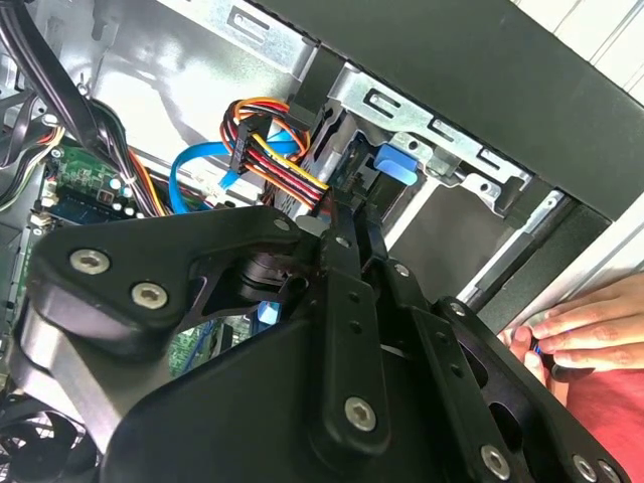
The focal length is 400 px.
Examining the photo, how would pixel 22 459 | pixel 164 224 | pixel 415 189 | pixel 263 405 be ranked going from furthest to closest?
pixel 22 459 → pixel 415 189 → pixel 164 224 → pixel 263 405

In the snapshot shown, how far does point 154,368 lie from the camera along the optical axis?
0.236 feet

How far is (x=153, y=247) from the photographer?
8.4cm

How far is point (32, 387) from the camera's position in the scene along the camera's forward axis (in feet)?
0.257

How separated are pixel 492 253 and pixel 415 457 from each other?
121mm

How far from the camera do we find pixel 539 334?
0.404m

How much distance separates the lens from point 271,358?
77mm

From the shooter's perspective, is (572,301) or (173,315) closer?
(173,315)

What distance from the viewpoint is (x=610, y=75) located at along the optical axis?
298mm

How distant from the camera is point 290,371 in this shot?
76 millimetres

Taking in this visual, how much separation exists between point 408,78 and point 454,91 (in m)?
0.016

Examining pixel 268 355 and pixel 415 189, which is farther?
pixel 415 189

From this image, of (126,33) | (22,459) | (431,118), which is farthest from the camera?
(22,459)

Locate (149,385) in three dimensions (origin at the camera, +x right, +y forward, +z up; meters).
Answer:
(-0.030, 0.069, -0.026)

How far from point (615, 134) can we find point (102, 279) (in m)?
0.162

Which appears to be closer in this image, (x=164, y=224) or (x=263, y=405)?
(x=263, y=405)

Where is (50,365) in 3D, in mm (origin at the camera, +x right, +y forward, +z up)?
(-50, 74, -24)

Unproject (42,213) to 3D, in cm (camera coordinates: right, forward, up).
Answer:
(-20.4, 29.0, 1.8)

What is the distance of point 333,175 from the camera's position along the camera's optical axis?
0.541 ft

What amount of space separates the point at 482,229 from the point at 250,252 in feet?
0.437

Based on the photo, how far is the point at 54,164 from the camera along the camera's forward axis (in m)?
0.286

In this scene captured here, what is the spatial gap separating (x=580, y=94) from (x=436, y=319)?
0.091 meters

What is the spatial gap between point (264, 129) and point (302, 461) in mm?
129
